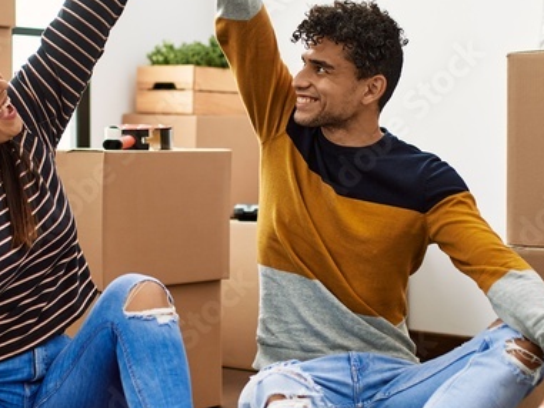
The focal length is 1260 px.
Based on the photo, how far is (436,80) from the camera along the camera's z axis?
3.85 m

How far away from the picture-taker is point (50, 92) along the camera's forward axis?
2208mm

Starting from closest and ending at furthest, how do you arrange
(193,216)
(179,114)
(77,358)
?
1. (77,358)
2. (193,216)
3. (179,114)

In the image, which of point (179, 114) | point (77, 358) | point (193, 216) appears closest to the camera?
point (77, 358)

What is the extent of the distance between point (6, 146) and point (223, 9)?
0.46 metres

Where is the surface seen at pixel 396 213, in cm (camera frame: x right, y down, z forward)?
(22, 2, 228)

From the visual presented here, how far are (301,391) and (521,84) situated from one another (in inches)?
36.7

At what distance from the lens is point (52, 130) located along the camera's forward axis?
88.1 inches

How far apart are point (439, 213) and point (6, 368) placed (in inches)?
31.6

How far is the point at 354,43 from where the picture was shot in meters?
2.30

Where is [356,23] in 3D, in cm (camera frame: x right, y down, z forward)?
(15, -33, 232)

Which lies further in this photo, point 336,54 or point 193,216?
point 193,216

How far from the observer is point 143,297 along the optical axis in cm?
194

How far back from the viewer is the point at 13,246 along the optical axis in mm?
2063

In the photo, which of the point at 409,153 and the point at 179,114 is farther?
the point at 179,114

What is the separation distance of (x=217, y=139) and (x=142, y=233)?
1133 millimetres

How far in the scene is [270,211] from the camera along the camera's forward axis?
231 centimetres

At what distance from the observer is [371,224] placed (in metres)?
2.28

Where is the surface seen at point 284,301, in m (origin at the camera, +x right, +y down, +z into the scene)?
(0.02, 0.18, 2.28)

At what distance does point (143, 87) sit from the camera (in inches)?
166

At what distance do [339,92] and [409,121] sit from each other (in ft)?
5.42

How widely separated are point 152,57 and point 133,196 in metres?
1.39
